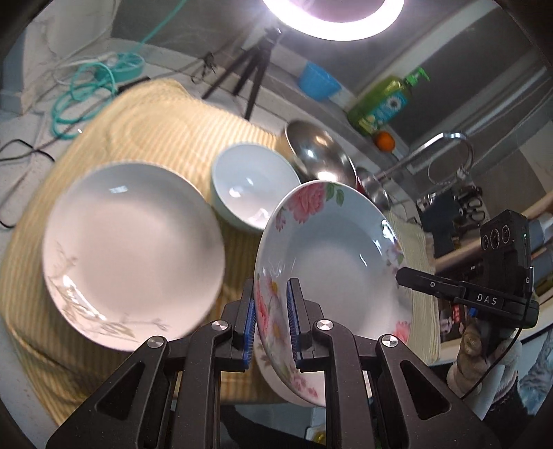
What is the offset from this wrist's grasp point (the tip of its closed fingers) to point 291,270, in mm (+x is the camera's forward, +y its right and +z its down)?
(13, 13, -6)

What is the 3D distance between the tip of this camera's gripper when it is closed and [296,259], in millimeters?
28

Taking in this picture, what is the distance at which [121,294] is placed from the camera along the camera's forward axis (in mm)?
151

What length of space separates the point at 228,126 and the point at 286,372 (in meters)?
0.343

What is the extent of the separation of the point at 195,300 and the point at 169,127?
0.781 feet

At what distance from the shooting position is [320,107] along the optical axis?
18.24 inches

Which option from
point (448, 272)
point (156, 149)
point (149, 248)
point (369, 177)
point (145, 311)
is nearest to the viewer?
point (145, 311)

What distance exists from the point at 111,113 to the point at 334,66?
0.572 m

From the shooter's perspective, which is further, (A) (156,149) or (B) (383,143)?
(B) (383,143)

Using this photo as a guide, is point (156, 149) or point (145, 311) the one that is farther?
point (156, 149)

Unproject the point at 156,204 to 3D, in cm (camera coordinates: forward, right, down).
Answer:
(20.1, -12.3, -2.7)

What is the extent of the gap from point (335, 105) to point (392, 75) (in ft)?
0.710

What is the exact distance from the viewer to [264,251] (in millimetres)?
114

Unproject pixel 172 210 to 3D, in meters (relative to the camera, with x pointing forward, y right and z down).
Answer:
(0.206, -0.105, -0.020)

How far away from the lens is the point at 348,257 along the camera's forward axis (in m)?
0.184

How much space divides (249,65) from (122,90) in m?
0.253

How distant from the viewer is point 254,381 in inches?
7.10

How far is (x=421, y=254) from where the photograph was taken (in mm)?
533

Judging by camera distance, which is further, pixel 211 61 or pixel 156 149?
pixel 211 61

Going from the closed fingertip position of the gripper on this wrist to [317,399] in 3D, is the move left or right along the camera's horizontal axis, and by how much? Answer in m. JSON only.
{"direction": "right", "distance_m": 0.028}

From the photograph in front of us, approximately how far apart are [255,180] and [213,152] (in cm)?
8.2

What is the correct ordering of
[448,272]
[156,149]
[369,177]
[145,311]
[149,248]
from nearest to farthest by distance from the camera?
1. [145,311]
2. [149,248]
3. [156,149]
4. [369,177]
5. [448,272]

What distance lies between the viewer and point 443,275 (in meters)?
0.557

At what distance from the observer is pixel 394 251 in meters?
0.190

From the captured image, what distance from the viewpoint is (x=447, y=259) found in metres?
0.515

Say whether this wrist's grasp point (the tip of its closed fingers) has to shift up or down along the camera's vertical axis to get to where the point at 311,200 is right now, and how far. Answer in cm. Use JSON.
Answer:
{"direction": "up", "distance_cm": 5.6}

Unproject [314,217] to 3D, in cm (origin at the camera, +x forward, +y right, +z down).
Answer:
(15.9, 3.1, -0.9)
